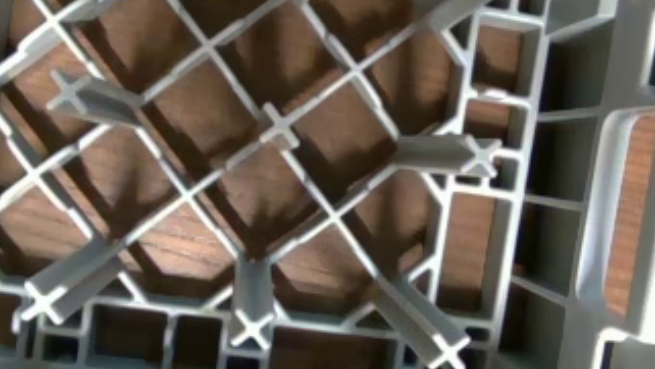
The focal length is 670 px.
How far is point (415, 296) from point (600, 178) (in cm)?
7.0

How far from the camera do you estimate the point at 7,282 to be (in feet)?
0.79

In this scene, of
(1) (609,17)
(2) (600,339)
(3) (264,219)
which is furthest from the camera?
(3) (264,219)

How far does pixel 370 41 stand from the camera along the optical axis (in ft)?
0.86

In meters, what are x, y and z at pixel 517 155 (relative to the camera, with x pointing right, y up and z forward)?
(0.073, 0.011, 0.256)

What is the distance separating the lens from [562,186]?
0.24m

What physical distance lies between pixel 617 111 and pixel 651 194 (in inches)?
1.35

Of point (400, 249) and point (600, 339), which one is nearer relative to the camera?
point (600, 339)

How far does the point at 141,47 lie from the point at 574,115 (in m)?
0.16

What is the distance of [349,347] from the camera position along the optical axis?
0.27 metres

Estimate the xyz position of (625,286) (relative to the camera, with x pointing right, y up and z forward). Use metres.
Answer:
(0.126, -0.043, 0.280)

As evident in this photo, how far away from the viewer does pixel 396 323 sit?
21.3 cm

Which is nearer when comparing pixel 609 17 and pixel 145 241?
pixel 609 17

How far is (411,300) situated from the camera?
0.21 meters

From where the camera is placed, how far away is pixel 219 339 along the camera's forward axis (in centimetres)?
26.0

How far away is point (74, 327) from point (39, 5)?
11.5 centimetres

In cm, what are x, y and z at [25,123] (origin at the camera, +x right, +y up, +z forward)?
(-11.5, 2.3, 25.0)

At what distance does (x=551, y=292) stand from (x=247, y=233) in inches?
4.55

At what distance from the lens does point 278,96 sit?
26.0 centimetres

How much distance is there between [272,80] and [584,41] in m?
0.12

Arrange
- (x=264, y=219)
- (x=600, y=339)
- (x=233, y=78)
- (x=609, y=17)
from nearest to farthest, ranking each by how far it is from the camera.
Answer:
1. (x=600, y=339)
2. (x=609, y=17)
3. (x=233, y=78)
4. (x=264, y=219)

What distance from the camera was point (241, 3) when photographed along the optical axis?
0.841 feet
